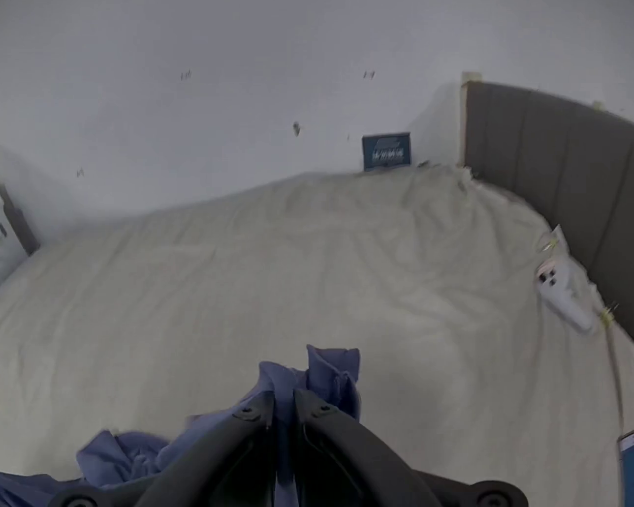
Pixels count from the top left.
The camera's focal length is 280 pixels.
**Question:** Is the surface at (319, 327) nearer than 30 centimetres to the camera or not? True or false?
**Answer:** false

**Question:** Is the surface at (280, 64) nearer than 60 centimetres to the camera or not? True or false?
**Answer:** false

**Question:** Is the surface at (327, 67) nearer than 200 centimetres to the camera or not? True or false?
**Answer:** true

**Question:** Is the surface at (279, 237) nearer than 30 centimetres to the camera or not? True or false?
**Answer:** false

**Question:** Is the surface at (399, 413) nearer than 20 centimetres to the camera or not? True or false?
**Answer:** false

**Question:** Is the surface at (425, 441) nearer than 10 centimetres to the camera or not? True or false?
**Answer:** false

